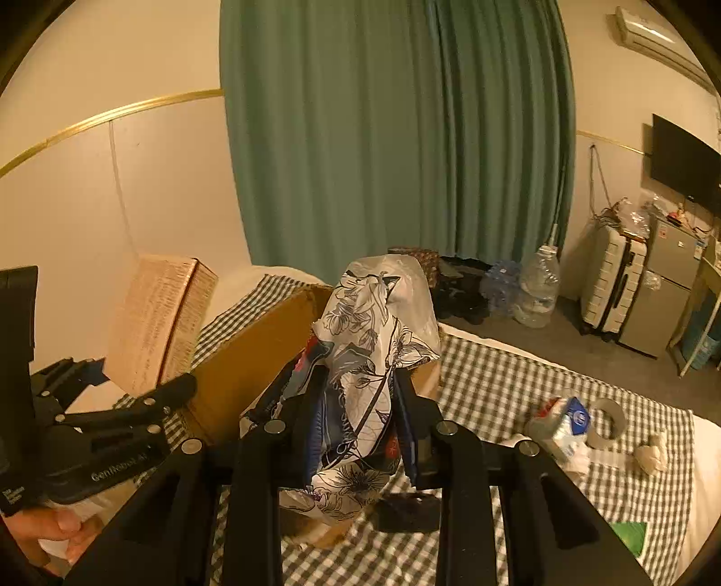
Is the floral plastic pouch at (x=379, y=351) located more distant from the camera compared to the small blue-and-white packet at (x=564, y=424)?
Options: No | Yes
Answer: No
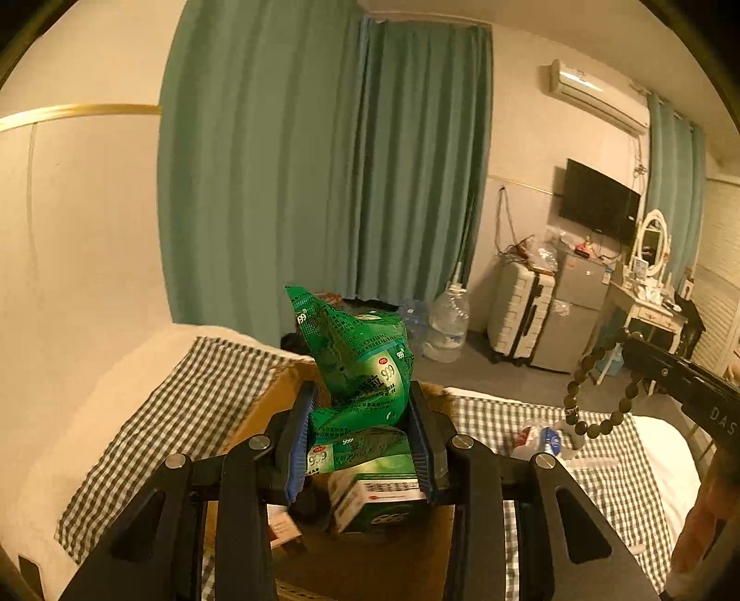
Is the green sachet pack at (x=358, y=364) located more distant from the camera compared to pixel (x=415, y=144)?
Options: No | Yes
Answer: No
